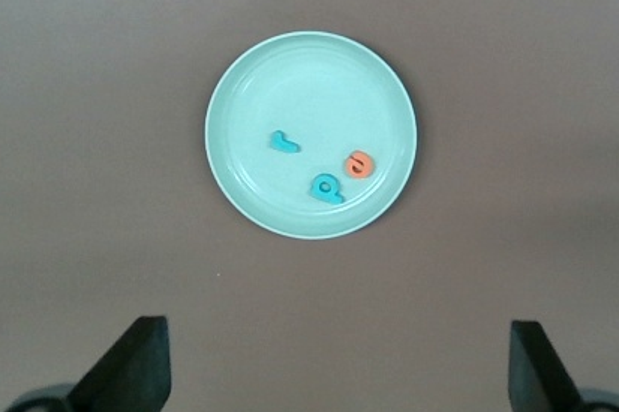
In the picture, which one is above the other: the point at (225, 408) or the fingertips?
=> The fingertips.
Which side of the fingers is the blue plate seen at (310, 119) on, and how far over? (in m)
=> 0.055 m left.
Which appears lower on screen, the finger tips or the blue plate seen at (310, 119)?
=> The finger tips.
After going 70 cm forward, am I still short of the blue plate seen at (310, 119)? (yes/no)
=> No.
